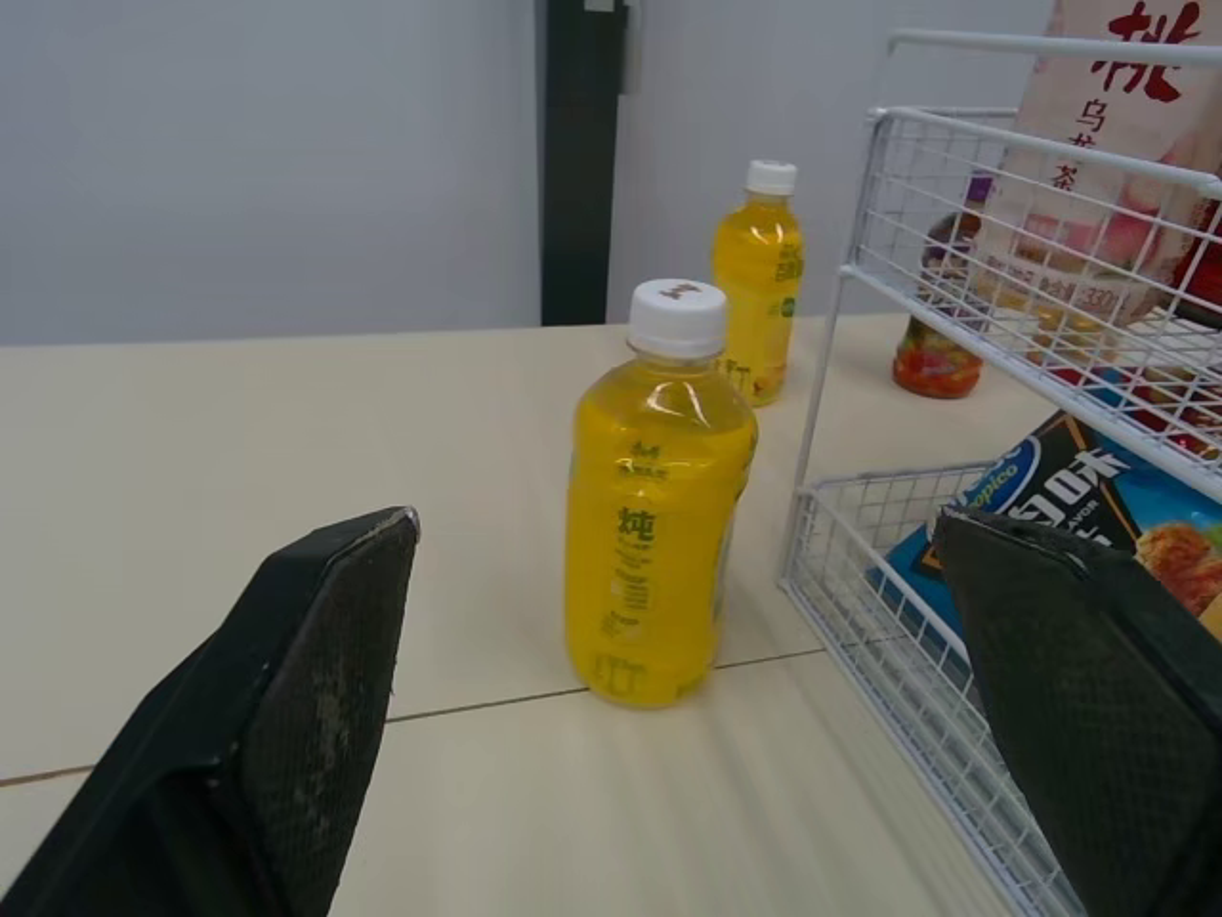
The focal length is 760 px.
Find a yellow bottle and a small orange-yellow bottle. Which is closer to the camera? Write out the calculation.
Yellow bottle: at (653, 518), depth ≈ 24.6 cm
Small orange-yellow bottle: at (758, 281), depth ≈ 47.8 cm
Depths: 24.6 < 47.8
Closer: yellow bottle
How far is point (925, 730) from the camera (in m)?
0.275
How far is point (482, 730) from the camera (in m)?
0.295
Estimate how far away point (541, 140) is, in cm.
67.7
